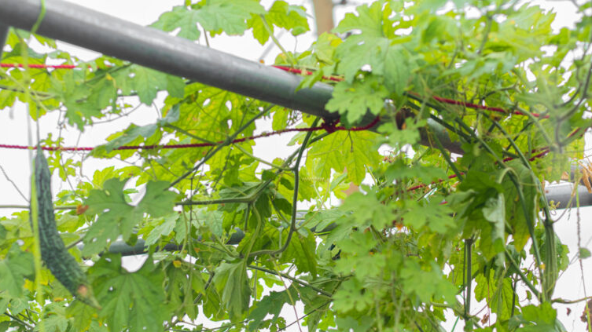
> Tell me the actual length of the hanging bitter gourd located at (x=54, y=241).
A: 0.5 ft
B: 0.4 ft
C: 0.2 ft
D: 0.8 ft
D
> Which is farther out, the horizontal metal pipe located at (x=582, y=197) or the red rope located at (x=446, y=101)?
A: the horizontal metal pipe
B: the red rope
A
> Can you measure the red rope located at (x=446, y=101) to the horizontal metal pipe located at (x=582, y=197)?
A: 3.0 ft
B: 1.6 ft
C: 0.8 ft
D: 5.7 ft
A
